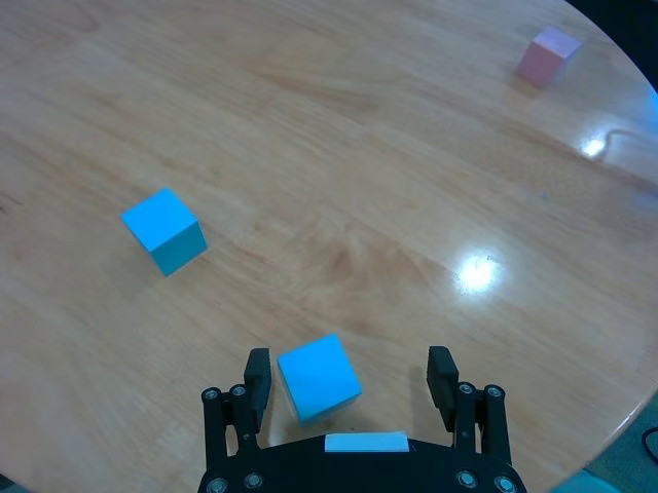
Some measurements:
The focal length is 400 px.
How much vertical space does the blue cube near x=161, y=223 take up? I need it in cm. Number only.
3.1
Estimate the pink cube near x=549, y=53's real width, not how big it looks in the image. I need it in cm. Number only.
3.3
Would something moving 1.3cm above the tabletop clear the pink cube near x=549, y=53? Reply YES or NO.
NO
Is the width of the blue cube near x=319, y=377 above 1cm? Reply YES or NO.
YES
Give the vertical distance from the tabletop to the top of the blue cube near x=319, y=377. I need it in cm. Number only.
3.1
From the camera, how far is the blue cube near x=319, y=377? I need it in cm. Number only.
18.1
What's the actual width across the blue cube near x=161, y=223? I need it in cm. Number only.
3.1
